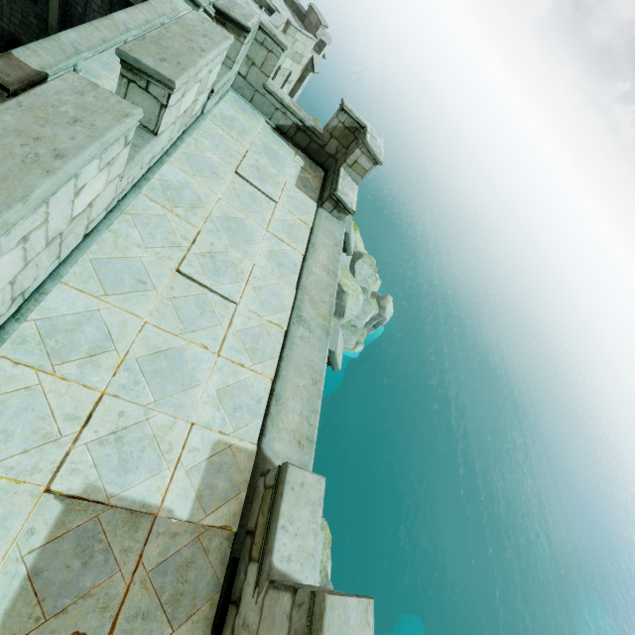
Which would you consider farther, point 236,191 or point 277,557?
point 236,191

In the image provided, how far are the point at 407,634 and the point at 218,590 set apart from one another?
39.9 metres

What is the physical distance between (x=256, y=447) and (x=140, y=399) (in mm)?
1411

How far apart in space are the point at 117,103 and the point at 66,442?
10.2ft

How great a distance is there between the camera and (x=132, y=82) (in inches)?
145

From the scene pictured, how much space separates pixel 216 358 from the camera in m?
3.99

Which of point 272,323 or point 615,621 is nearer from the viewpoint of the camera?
point 272,323

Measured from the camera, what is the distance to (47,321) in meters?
3.05

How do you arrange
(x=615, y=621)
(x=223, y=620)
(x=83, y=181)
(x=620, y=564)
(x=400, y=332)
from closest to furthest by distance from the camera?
(x=83, y=181), (x=223, y=620), (x=400, y=332), (x=615, y=621), (x=620, y=564)

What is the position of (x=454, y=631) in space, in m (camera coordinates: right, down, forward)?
(16.85, 38.51, 38.94)

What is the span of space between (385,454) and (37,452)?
167 feet

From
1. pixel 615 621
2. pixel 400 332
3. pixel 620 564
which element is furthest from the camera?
pixel 620 564

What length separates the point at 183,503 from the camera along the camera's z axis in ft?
10.2

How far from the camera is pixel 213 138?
5.79 meters

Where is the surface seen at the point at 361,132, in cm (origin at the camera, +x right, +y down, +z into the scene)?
(99, -415, 712)

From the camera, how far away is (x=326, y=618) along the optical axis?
7.08ft

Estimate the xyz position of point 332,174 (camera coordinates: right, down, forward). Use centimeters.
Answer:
(36, -334, 740)

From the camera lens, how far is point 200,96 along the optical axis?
201 inches

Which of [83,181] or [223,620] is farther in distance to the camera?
[223,620]

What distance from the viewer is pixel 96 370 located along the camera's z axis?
313cm

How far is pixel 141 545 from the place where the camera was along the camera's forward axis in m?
2.81

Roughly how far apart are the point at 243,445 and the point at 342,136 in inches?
269

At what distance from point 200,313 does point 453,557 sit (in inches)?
2377
